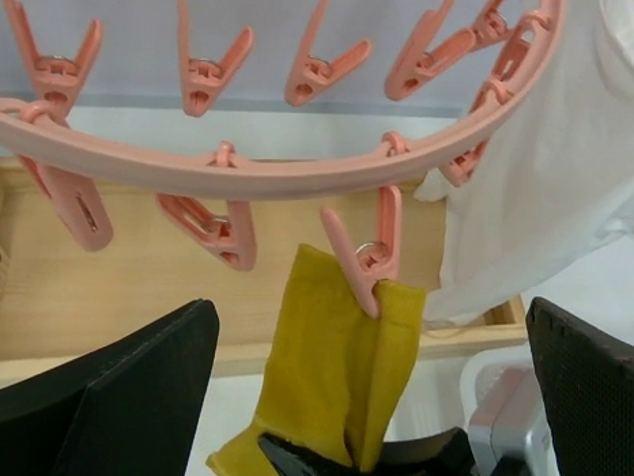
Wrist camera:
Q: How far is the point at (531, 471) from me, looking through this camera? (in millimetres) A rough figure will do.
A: Roughly 165 mm.
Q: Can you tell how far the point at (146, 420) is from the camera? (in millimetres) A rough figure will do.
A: Roughly 109 mm.
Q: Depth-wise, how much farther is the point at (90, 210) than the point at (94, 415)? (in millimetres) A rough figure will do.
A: Roughly 120 mm.
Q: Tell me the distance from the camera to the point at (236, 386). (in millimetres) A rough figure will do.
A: Roughly 539 mm.
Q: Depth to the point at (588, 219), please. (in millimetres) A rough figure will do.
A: Roughly 345 mm.
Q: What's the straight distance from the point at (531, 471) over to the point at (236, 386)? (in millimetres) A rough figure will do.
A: Roughly 409 mm.
